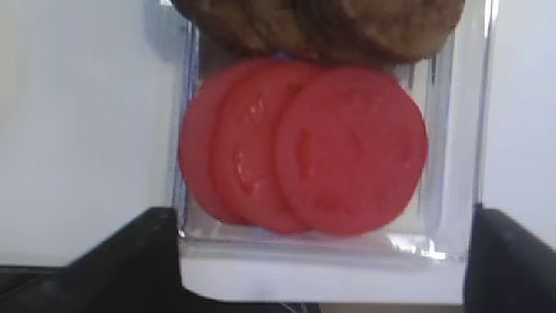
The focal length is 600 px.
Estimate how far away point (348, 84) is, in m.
0.272
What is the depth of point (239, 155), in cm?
25.6
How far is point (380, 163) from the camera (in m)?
0.285
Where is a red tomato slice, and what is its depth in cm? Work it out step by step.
Location: (351, 136)
Opposite edges: (351, 68), (351, 234)
Span in pixels = 234 - 68 = 166 px
Actual span ≈ 7.7 cm
Distance from the camera = focal length × actual span / span in pixels = 600 × 7.7 / 166 = 27.8 cm
